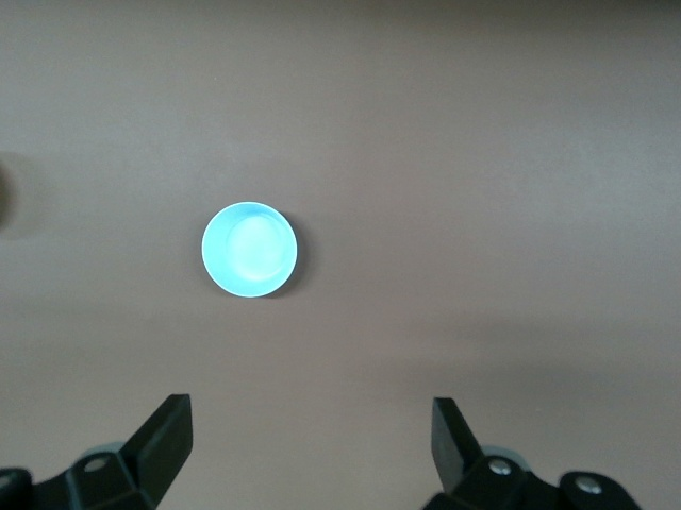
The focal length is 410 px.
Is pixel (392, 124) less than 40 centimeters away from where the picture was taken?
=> No
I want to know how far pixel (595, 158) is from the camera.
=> 54.3 centimeters
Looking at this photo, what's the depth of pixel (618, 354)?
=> 56.6 centimeters
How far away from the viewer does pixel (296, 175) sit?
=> 55.1 centimeters
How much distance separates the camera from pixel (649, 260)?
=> 55.4 centimeters
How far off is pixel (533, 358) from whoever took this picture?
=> 56.9 centimeters
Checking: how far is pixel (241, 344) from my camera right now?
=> 57.3 centimeters
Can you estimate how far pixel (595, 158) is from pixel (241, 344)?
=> 54.1 centimeters
